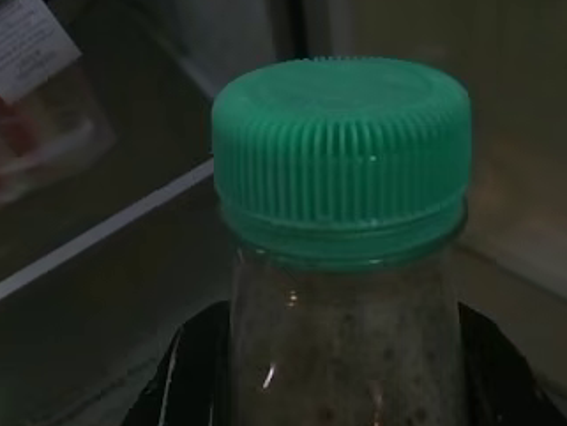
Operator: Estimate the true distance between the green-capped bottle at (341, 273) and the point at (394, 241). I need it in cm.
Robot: 0.6 centimeters
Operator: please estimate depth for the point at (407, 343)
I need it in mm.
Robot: 78 millimeters
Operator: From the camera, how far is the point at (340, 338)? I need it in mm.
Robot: 77 millimeters
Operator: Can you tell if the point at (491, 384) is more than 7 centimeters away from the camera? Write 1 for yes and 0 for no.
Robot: 1
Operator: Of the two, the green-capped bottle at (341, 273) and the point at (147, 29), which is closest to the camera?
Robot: the green-capped bottle at (341, 273)
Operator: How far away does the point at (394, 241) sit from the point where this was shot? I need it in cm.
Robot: 7.3 centimeters
